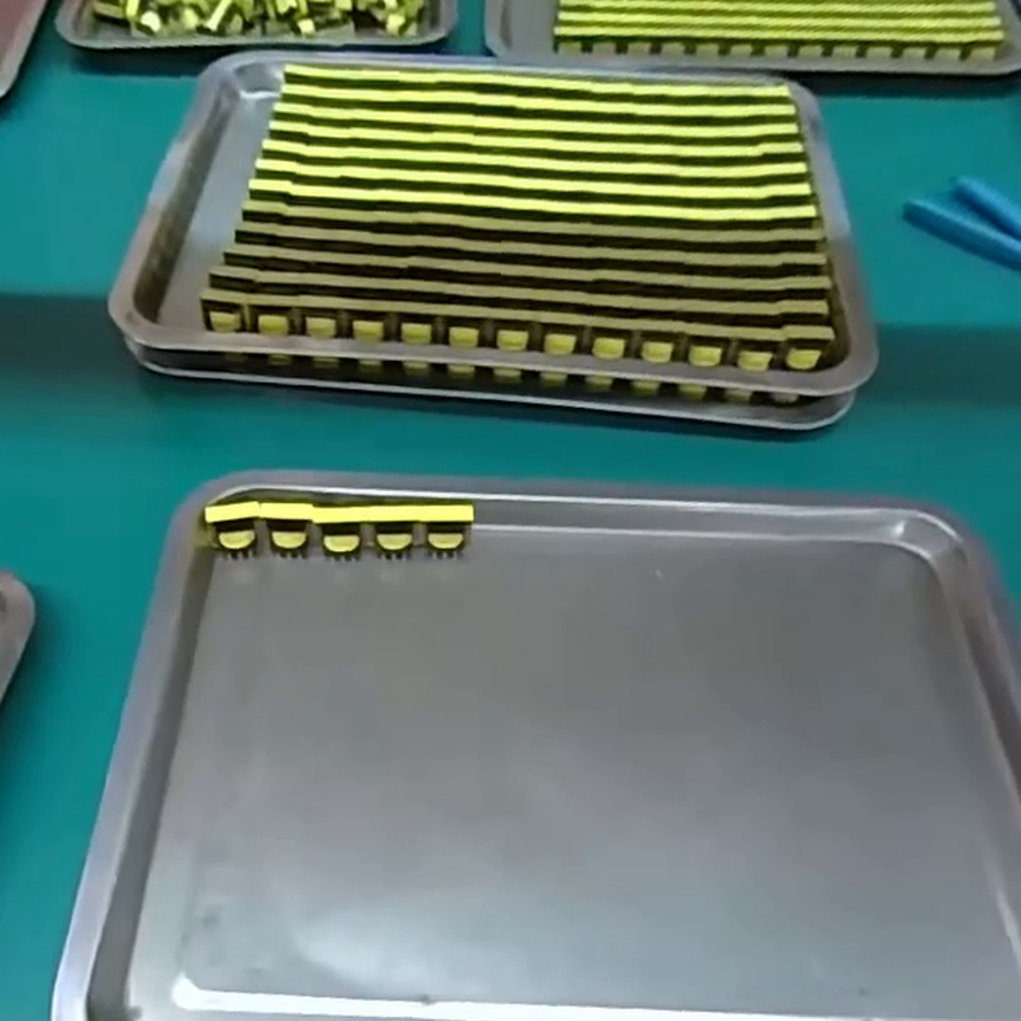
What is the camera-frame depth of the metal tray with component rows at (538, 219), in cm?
55.8
